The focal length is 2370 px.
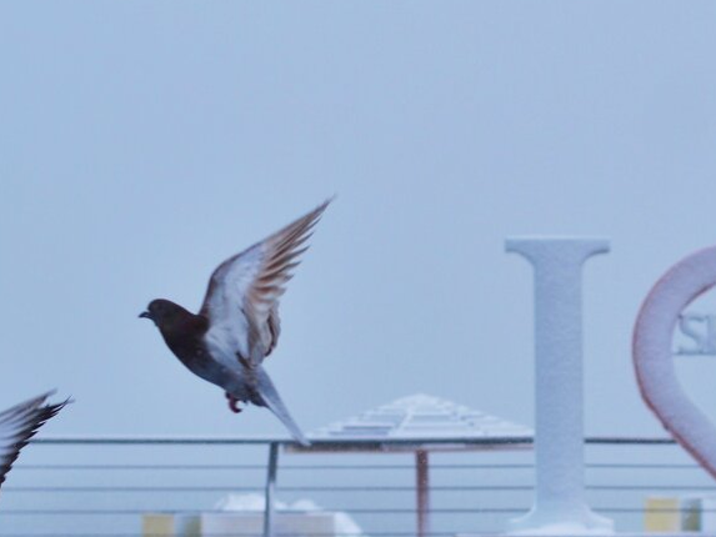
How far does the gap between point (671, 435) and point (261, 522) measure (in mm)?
4122

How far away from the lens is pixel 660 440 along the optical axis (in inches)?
786

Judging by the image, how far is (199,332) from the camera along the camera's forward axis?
285 cm

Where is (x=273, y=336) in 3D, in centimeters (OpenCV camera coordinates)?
(-10, 8, 276)

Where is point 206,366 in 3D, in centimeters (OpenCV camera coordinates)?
(-18, 12, 281)

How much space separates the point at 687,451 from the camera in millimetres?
18137

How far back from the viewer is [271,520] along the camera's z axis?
64.6 feet

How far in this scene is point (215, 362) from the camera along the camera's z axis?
2.80 metres

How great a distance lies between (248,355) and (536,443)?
51.4ft

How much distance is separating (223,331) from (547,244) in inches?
598

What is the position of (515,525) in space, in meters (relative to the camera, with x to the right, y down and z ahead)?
(1.22, 1.99, 18.34)

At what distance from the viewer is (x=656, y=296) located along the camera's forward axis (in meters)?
17.8

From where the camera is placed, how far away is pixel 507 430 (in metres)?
20.5

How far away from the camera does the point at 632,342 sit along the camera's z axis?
1789cm

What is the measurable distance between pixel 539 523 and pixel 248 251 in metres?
15.7

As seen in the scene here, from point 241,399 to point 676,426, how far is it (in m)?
15.5

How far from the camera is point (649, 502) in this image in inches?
1154
